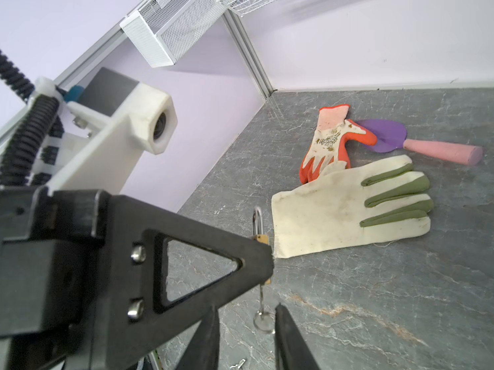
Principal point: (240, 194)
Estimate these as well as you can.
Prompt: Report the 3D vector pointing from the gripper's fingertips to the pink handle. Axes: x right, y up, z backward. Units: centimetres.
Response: 29.8, 9.9, -21.5

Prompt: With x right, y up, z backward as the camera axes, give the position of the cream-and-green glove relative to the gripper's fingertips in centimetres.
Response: 19.6, 3.0, -27.3

